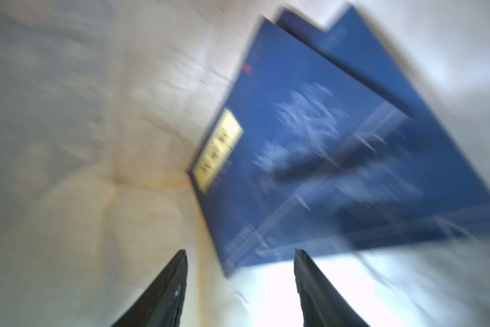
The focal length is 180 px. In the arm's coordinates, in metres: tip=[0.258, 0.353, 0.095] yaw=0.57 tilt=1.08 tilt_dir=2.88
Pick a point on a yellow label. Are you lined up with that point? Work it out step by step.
Yellow label: pixel (225, 135)
Going straight down, the gripper lands at: (307, 250)
Gap right in the picture ≈ -0.064 m
Gap up in the picture ≈ 0.092 m
Picture right, in the arm's axes = (cos(yaw), sin(yaw)) = (cos(0.57), sin(0.57)) = (0.842, 0.540)
Picture up, in the arm's axes = (-sin(yaw), cos(yaw)) = (-0.540, 0.842)
Move = gap right × picture right + gap up × picture up = -0.064 × (0.842, 0.540) + 0.092 × (-0.540, 0.842) = (-0.104, 0.043) m
Goal = tip + move = (0.258, 0.353) + (-0.104, 0.043) = (0.154, 0.396) m
Distance to move = √((-0.104)² + 0.043²) = 0.113 m
Lined up (within 0.02 m)? 0.113 ≥ 0.02, so no
